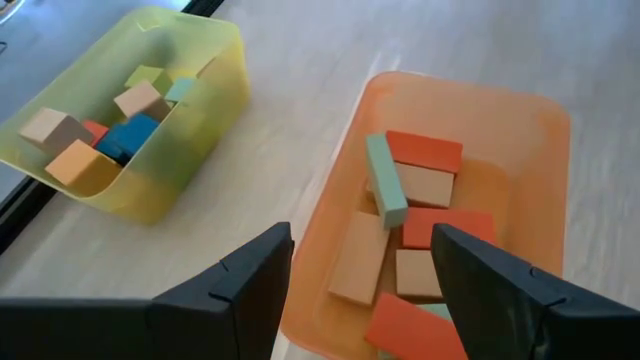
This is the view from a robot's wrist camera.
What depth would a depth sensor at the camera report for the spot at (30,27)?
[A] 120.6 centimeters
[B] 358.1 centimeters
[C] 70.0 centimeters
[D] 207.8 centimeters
[D] 207.8 centimeters

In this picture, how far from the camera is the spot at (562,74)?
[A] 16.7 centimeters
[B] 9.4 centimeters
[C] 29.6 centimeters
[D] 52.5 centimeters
[C] 29.6 centimeters

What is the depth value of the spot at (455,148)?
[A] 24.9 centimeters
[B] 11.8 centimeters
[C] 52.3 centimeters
[A] 24.9 centimeters

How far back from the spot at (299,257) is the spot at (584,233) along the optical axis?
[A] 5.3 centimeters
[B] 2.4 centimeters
[A] 5.3 centimeters

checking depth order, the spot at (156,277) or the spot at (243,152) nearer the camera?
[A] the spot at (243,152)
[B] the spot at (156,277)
[B] the spot at (156,277)

